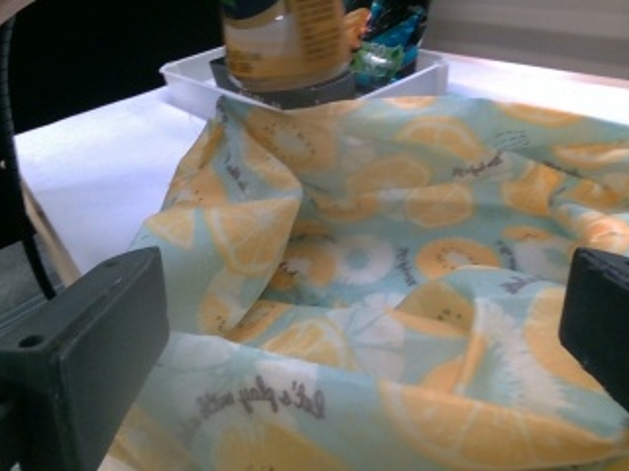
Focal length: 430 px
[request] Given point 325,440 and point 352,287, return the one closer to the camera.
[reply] point 325,440
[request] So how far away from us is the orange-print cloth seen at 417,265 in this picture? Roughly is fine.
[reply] 0.25 meters
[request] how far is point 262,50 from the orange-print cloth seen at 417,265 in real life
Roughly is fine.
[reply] 0.14 meters
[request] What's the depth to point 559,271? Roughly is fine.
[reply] 0.22 meters
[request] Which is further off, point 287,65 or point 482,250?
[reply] point 482,250
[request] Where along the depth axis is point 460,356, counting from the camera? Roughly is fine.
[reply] 0.12 meters
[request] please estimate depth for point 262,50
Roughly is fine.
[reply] 0.21 meters
